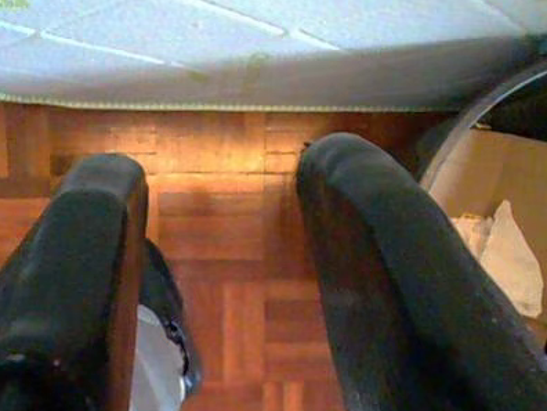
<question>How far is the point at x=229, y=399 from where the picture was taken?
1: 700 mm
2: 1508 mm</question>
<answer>1</answer>
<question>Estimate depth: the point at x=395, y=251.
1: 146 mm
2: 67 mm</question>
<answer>2</answer>
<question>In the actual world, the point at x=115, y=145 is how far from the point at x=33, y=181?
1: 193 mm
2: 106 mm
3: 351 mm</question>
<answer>2</answer>
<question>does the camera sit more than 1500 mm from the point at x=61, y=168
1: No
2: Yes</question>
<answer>1</answer>
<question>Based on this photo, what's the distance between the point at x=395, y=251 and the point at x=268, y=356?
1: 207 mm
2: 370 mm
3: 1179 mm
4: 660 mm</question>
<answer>4</answer>
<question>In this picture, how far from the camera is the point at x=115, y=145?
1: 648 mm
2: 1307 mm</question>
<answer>1</answer>
